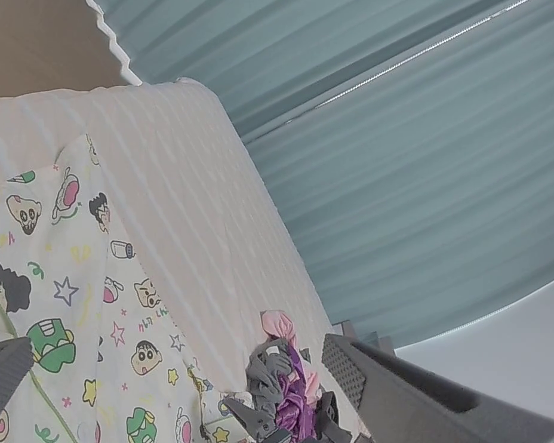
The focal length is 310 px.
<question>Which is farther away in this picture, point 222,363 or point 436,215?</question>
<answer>Point 436,215.</answer>
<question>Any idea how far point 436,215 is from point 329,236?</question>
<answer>0.61m.</answer>
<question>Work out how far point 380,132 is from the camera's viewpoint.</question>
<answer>1.56m.</answer>
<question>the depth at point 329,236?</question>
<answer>1.81m.</answer>
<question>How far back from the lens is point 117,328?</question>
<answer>0.30m.</answer>
